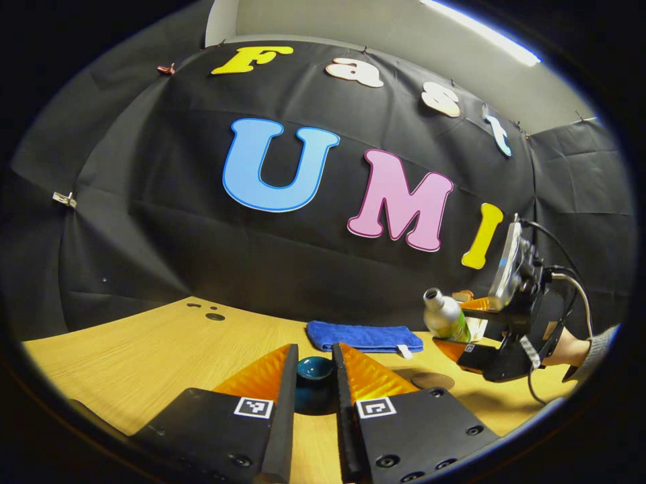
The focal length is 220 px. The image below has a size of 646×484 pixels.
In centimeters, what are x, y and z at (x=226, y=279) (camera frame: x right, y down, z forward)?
(-29.8, 13.0, 61.7)

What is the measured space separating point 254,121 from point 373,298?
2.487 ft

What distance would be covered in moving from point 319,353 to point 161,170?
0.743 meters

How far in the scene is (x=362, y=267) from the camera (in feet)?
2.203

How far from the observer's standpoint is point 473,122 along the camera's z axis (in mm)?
751

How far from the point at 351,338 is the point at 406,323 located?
1.012 ft

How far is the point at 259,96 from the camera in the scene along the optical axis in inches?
21.99

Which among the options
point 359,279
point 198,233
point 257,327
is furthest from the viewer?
point 359,279

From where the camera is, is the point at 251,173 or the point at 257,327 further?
the point at 251,173

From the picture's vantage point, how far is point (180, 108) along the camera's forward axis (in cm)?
49.5

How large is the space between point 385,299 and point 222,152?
742 mm

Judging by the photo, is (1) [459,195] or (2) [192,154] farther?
(1) [459,195]

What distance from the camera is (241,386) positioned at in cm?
7.1

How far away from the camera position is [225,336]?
0.401 metres

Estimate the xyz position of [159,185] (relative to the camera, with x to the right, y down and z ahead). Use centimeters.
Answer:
(-50.9, -20.6, 51.3)

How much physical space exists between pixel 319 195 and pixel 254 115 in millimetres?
379

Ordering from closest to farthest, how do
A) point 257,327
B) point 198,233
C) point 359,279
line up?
point 257,327, point 198,233, point 359,279

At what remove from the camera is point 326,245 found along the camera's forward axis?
649 mm

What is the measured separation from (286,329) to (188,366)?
0.348 m

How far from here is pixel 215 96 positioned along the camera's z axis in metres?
0.521

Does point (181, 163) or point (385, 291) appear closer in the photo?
point (181, 163)

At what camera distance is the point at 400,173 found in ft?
2.232

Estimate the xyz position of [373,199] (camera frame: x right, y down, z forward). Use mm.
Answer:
(160, -151, 664)
